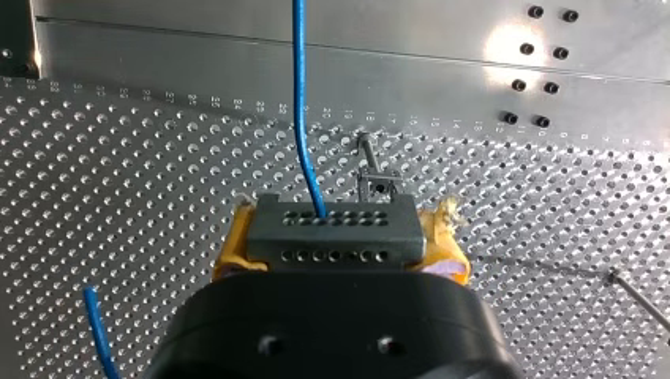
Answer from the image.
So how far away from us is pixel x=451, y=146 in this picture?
about 44.3 cm

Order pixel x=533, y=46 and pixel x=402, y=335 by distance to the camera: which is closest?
pixel x=402, y=335

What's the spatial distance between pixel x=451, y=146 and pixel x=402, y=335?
about 38.7 cm

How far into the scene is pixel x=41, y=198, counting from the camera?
about 45.5 cm

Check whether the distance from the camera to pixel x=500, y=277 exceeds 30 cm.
yes

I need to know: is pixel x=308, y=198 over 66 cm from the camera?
no

